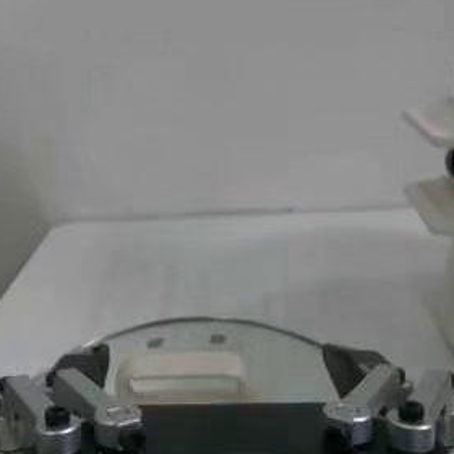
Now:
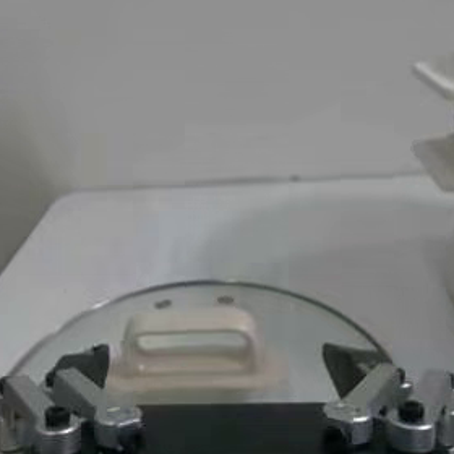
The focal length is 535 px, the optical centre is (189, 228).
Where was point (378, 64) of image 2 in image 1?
[371, 99]
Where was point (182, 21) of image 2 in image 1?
[178, 56]
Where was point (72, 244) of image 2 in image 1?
[66, 276]
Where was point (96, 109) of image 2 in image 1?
[92, 141]
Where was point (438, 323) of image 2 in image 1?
[431, 363]
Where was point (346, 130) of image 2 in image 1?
[339, 163]
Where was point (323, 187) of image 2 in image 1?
[317, 219]
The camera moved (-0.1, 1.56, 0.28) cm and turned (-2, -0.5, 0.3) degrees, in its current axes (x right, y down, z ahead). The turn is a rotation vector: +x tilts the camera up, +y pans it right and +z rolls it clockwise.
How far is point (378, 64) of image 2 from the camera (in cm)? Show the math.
In image 1: (371, 99)
Lens distortion: small
Without the rotation = (371, 99) rotated by (2, 0.5, -0.3) degrees = (377, 78)
Parallax in y = 78 − 64 = 14 px
Pixels from centre = 78 − 228 = -150 px
Depth = (focal length × move down − pixels from centre × move ahead) ÷ parallax = (535 × 1.56 − (-150) × 0.28) ÷ 14 = (834.6 − (-42)) ÷ 14 = 876.6 ÷ 14 = 62.6 cm
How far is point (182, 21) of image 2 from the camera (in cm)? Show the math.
In image 1: (178, 56)
Lens distortion: small
Without the rotation = (178, 56) rotated by (2, 0.5, -0.3) degrees = (182, 35)
Parallax in y = 35 − 21 = 14 px
Pixels from centre = 35 − 228 = -193 px
Depth = (focal length × move down − pixels from centre × move ahead) ÷ parallax = (535 × 1.56 − (-193) × 0.28) ÷ 14 = (834.6 − (-54.04)) ÷ 14 = 888.64 ÷ 14 = 63.5 cm
